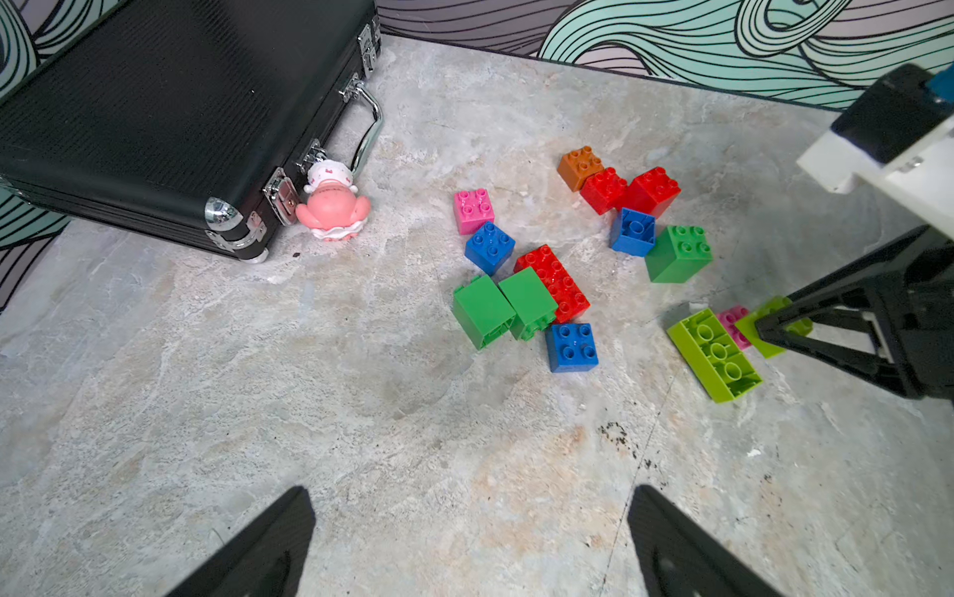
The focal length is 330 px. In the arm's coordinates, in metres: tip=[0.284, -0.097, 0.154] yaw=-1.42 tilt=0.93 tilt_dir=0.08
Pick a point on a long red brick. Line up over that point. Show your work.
Long red brick: pixel (554, 281)
Going straight down, the gripper lands at: (451, 486)
Error right in the image ≈ 0.083 m
Error up in the image ≈ 0.142 m
Image right, in the arm's axes = (cos(yaw), sin(yaw)) = (cos(-1.42), sin(-1.42)) = (0.150, -0.989)
Image up, in the arm's axes = (-sin(yaw), cos(yaw)) = (0.989, 0.150)
Move = error right * image right + error up * image up = 0.083 * (0.150, -0.989) + 0.142 * (0.989, 0.150) = (0.153, -0.061) m
New position = tip + move = (0.284, -0.097) + (0.153, -0.061) = (0.437, -0.158) m
Distance to move = sqrt(0.153^2 + (-0.061)^2) = 0.165 m
Lined up to begin with (within 0.02 m)? 0.165 >= 0.02, so no
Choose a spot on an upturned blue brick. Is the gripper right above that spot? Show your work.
Upturned blue brick: pixel (632, 232)
Going straight down, the gripper lands at: (451, 486)
Error right in the image ≈ 0.161 m
Error up in the image ≈ 0.192 m
Image right, in the arm's axes = (cos(yaw), sin(yaw)) = (cos(-1.42), sin(-1.42)) = (0.150, -0.989)
Image up, in the arm's axes = (-sin(yaw), cos(yaw)) = (0.989, 0.150)
Move = error right * image right + error up * image up = 0.161 * (0.150, -0.989) + 0.192 * (0.989, 0.150) = (0.214, -0.130) m
New position = tip + move = (0.284, -0.097) + (0.214, -0.130) = (0.498, -0.227) m
Distance to move = sqrt(0.214^2 + (-0.130)^2) = 0.250 m
Lined up (within 0.02 m)? 0.250 >= 0.02, so no
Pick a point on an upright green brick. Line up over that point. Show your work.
Upright green brick: pixel (678, 252)
Going straight down, the gripper lands at: (451, 486)
Error right in the image ≈ 0.185 m
Error up in the image ≈ 0.161 m
Image right, in the arm's axes = (cos(yaw), sin(yaw)) = (cos(-1.42), sin(-1.42)) = (0.150, -0.989)
Image up, in the arm's axes = (-sin(yaw), cos(yaw)) = (0.989, 0.150)
Move = error right * image right + error up * image up = 0.185 * (0.150, -0.989) + 0.161 * (0.989, 0.150) = (0.187, -0.159) m
New position = tip + move = (0.284, -0.097) + (0.187, -0.159) = (0.471, -0.256) m
Distance to move = sqrt(0.187^2 + (-0.159)^2) = 0.245 m
Lined up to begin with (within 0.02 m)? 0.245 >= 0.02, so no
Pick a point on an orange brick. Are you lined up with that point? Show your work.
Orange brick: pixel (580, 165)
Going straight down, the gripper lands at: (451, 486)
Error right in the image ≈ 0.123 m
Error up in the image ≈ 0.266 m
Image right, in the arm's axes = (cos(yaw), sin(yaw)) = (cos(-1.42), sin(-1.42)) = (0.150, -0.989)
Image up, in the arm's axes = (-sin(yaw), cos(yaw)) = (0.989, 0.150)
Move = error right * image right + error up * image up = 0.123 * (0.150, -0.989) + 0.266 * (0.989, 0.150) = (0.282, -0.082) m
New position = tip + move = (0.284, -0.097) + (0.282, -0.082) = (0.566, -0.179) m
Distance to move = sqrt(0.282^2 + (-0.082)^2) = 0.294 m
Lined up (within 0.02 m)? 0.294 >= 0.02, so no
